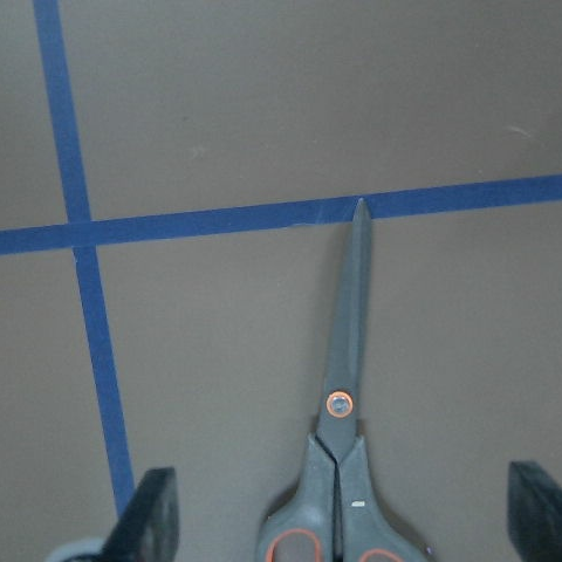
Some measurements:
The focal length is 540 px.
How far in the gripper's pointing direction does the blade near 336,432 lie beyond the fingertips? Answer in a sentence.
For the fingertips to be even with the blade near 336,432, the arm must advance 6.1 cm.

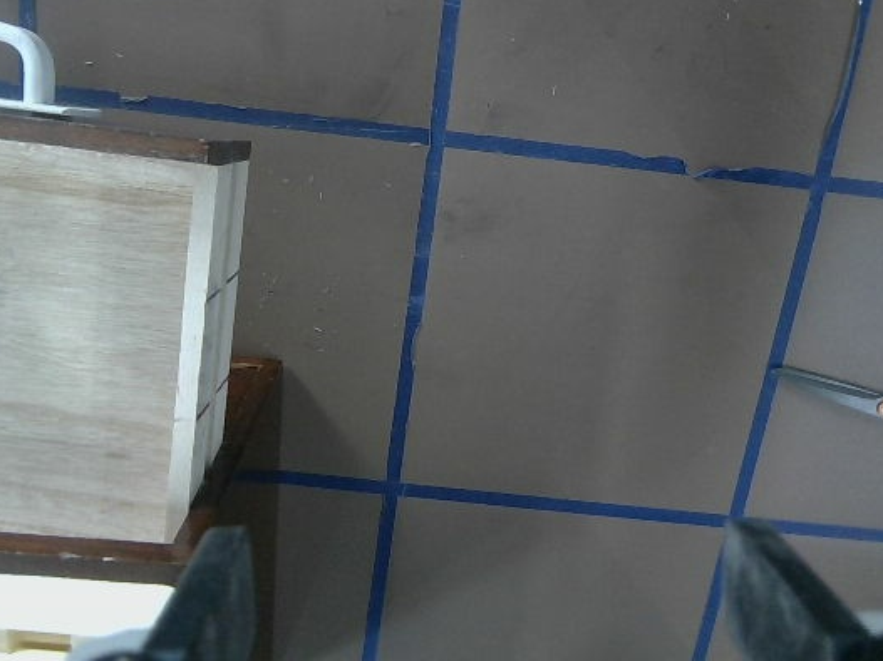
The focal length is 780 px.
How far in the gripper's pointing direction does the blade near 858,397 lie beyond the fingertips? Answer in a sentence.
For the fingertips to be even with the blade near 858,397, the arm must advance 34.6 cm.

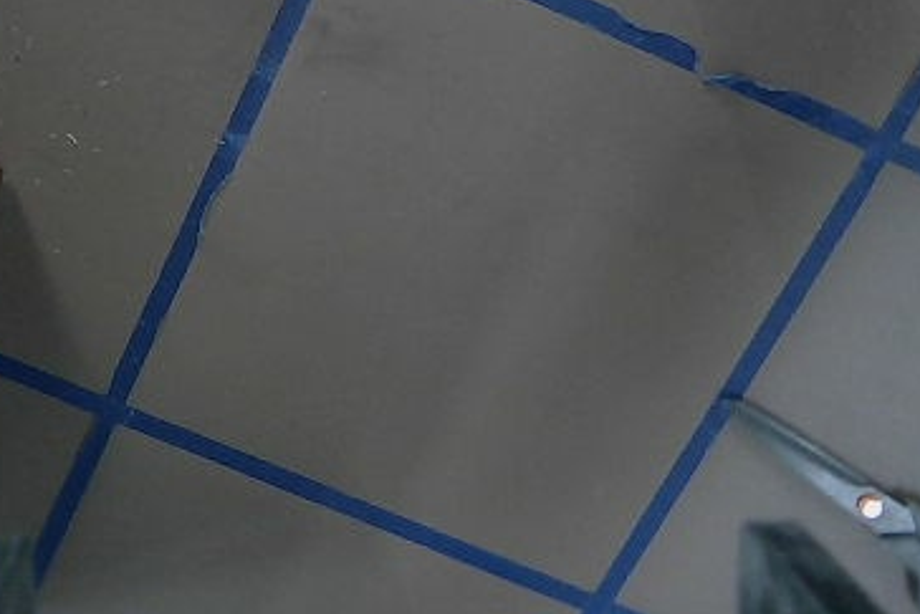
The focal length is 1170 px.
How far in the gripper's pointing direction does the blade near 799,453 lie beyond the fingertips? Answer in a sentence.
For the fingertips to be even with the blade near 799,453, the arm must advance 33.3 cm.

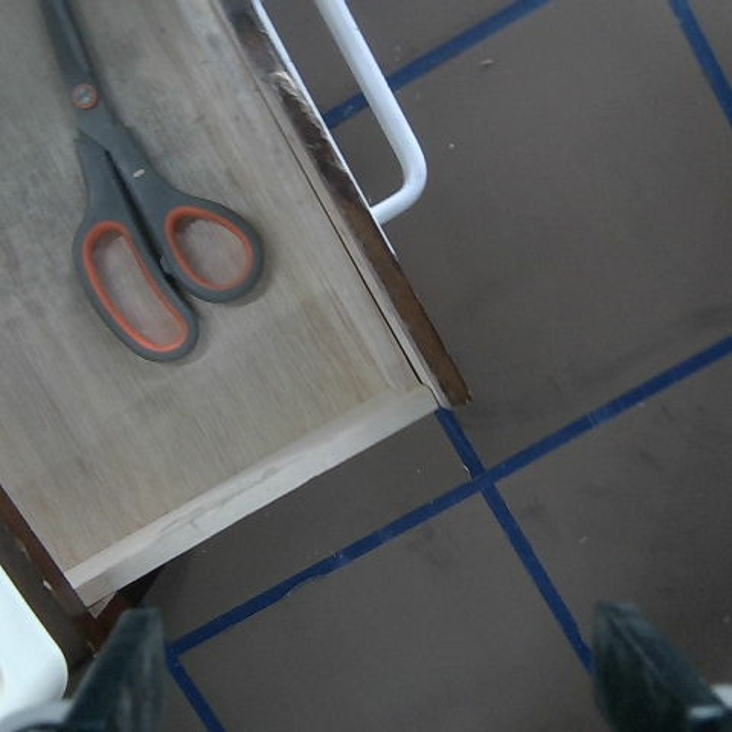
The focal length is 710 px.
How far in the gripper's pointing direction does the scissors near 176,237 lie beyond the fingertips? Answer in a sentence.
For the fingertips to be even with the scissors near 176,237, the arm must advance 16.4 cm.

